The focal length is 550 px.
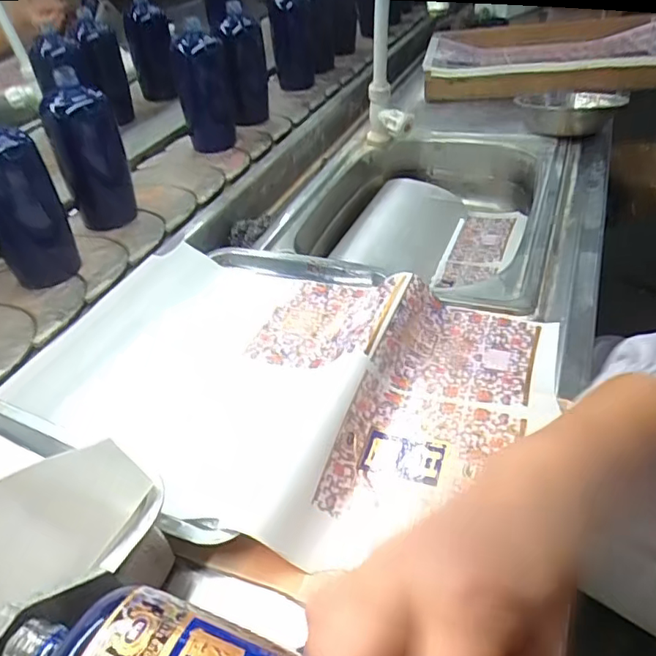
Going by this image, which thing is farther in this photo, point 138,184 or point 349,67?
point 349,67

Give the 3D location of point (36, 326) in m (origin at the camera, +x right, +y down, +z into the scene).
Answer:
(-0.311, -0.001, 0.587)

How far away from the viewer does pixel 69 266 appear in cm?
65.6

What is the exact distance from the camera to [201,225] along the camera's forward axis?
719 millimetres

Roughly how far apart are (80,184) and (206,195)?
0.543ft

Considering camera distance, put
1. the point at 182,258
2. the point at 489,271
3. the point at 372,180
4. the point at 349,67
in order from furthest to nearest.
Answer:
1. the point at 349,67
2. the point at 372,180
3. the point at 489,271
4. the point at 182,258

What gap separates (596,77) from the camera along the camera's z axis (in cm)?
118.7

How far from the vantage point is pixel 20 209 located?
60.3 cm

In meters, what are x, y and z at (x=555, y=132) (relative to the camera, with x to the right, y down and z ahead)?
(0.380, -0.326, 0.917)

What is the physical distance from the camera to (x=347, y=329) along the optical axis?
1.798 ft

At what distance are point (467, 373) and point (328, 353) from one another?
131 millimetres

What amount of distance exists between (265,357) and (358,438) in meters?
0.146

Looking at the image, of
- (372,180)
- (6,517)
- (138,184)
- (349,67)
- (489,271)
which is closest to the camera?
(6,517)

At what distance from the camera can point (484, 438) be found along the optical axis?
436mm

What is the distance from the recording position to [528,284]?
1.943ft

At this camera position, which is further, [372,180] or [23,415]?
[372,180]

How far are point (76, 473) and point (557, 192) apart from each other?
0.645m

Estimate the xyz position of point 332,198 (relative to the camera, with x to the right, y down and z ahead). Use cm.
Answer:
(0.8, -24.7, 105.1)

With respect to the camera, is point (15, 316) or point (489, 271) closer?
point (15, 316)

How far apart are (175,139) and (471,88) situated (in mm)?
563

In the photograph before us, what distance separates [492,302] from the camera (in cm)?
57.7

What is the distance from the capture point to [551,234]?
0.650 m
